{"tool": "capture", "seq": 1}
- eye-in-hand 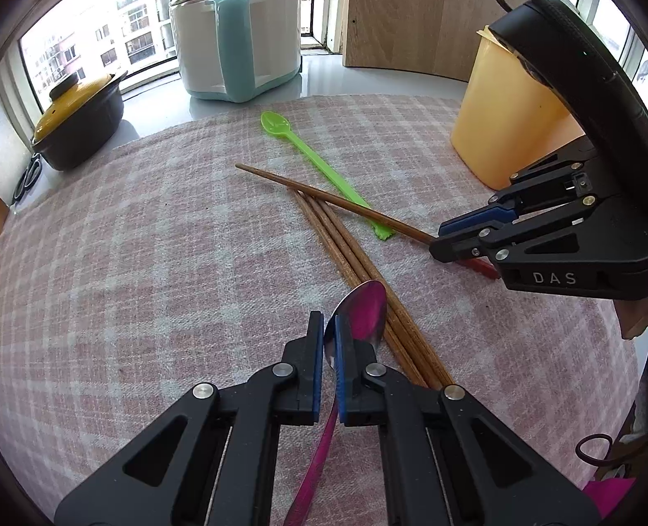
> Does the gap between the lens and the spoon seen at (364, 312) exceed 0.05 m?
yes
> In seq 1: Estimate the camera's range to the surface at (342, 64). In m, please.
0.325 m
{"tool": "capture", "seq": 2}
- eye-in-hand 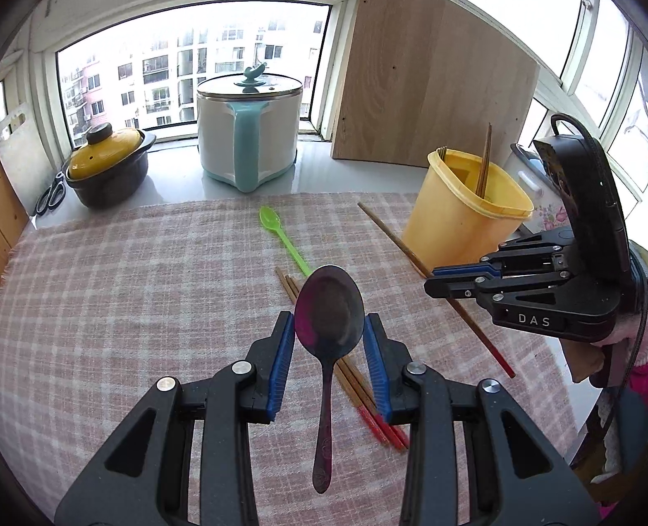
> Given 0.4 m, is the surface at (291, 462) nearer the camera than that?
yes
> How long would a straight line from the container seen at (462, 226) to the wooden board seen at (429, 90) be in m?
0.355 m
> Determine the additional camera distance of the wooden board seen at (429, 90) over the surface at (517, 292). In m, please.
0.275 m
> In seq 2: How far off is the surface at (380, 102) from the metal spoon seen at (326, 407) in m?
0.486 m
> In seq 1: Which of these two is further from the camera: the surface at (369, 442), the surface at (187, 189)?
the surface at (187, 189)
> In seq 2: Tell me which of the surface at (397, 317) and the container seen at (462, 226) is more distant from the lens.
the surface at (397, 317)
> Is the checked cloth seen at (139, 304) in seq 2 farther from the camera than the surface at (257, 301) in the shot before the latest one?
yes
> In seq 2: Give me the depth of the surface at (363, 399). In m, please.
0.211 m
